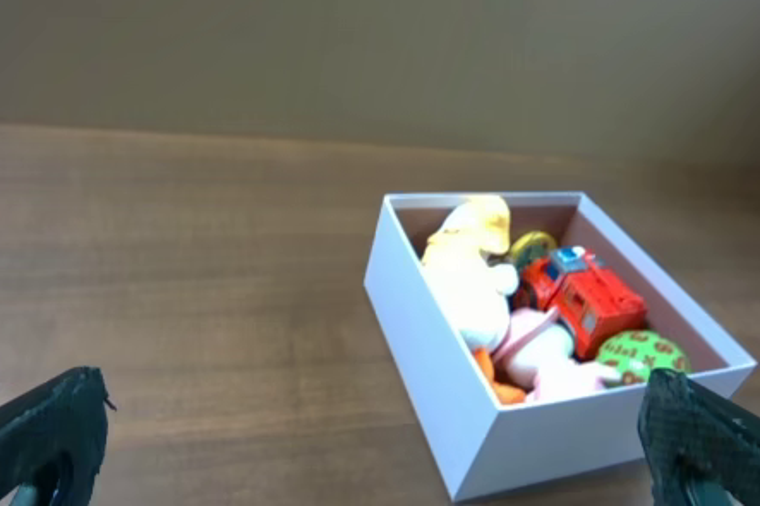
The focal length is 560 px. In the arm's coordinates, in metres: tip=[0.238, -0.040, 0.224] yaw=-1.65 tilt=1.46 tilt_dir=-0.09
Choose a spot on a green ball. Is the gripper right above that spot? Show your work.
Green ball: at (637, 350)
Where the gripper would land: below the picture
Offset right in the picture: about 0.207 m
Offset up in the picture: about 0.195 m
Picture right, in the arm's axes = (cos(yaw), sin(yaw)) = (cos(-1.65), sin(-1.65)) = (-0.079, -0.997)
Picture up, in the arm's axes = (-sin(yaw), cos(yaw)) = (0.997, -0.079)
Move = offset right * picture right + offset up * picture up = 0.207 * (-0.079, -0.997) + 0.195 * (0.997, -0.079) = (0.178, -0.222) m
Goal = tip + move = (0.238, -0.040) + (0.178, -0.222) = (0.416, -0.262) m
Distance to move = sqrt(0.178^2 + (-0.222)^2) = 0.285 m
Lined up (within 0.02 m)? 0.285 >= 0.02, so no
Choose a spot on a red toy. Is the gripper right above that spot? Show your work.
Red toy: at (568, 282)
Where the gripper would land: below the picture
Offset right in the picture: about 0.179 m
Offset up in the picture: about 0.260 m
Picture right, in the arm's axes = (cos(yaw), sin(yaw)) = (cos(-1.65), sin(-1.65)) = (-0.079, -0.997)
Picture up, in the arm's axes = (-sin(yaw), cos(yaw)) = (0.997, -0.079)
Move = offset right * picture right + offset up * picture up = 0.179 * (-0.079, -0.997) + 0.260 * (0.997, -0.079) = (0.245, -0.199) m
Goal = tip + move = (0.238, -0.040) + (0.245, -0.199) = (0.483, -0.239) m
Distance to move = sqrt(0.245^2 + (-0.199)^2) = 0.316 m
Lined up (within 0.02 m)? 0.316 >= 0.02, so no
